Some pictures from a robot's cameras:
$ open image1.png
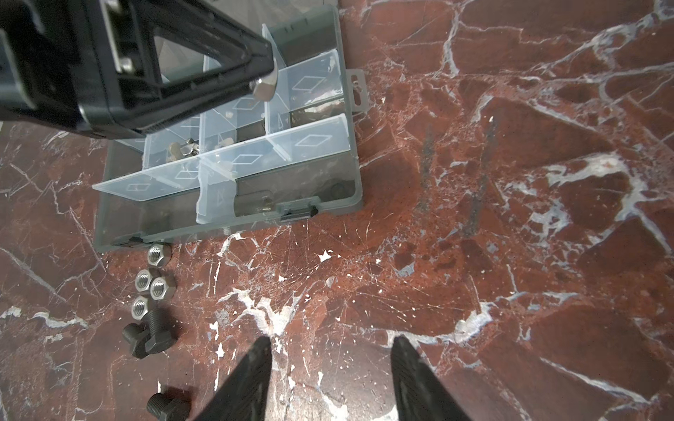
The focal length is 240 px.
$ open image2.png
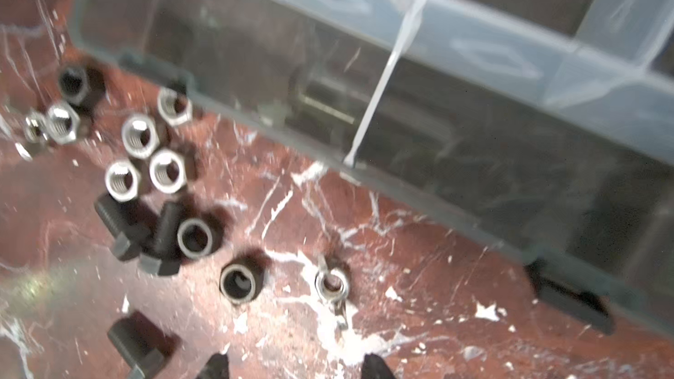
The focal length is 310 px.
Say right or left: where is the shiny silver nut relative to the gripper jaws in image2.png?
left

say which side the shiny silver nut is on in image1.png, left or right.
left

